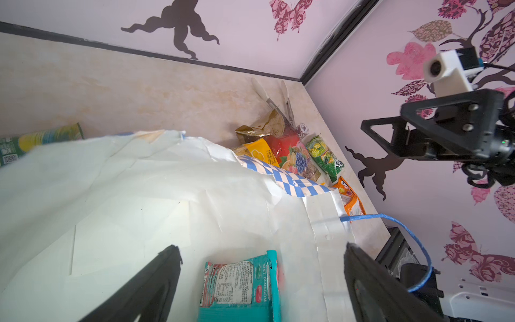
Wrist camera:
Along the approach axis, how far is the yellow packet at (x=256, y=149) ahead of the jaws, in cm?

30.2 centimetres

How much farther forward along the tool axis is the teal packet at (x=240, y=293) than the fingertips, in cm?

8.7 centimetres

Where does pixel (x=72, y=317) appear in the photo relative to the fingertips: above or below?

Below

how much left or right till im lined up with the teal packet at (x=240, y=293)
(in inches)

Left 1.1 inches

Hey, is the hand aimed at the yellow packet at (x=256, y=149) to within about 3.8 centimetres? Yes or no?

No

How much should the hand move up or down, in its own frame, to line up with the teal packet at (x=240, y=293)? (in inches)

Down 7.8 inches

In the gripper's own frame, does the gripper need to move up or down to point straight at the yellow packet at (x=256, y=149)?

Down

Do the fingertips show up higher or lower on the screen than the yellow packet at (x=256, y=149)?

Lower

